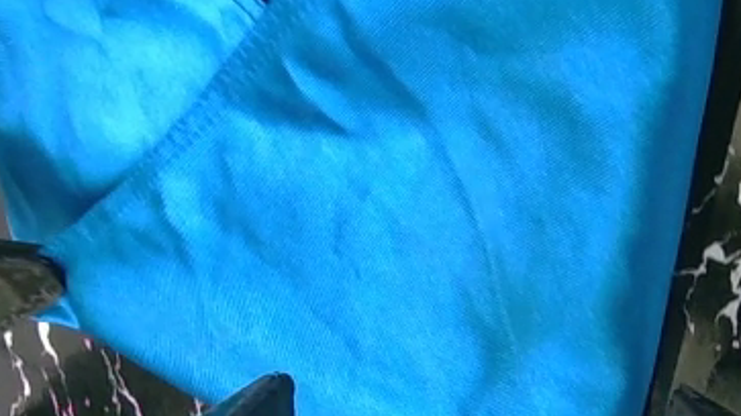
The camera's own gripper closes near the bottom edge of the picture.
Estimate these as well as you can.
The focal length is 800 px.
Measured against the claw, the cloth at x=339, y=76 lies left.
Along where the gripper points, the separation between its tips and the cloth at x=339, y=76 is 68 millimeters.
